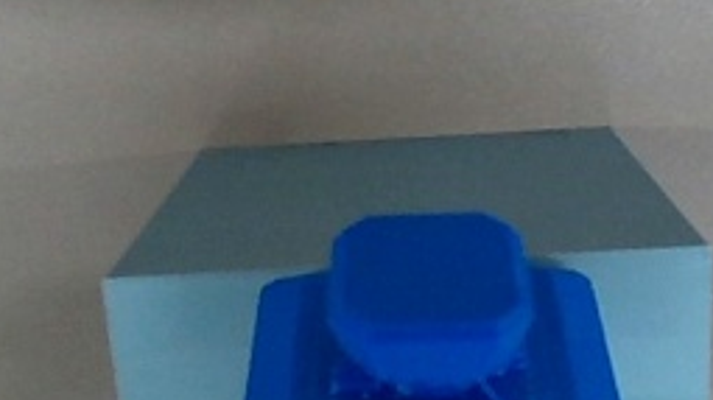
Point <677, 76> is 0 in above the table.
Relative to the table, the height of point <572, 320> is 4 in.
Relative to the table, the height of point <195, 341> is 3 in.
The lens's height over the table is 9 in.
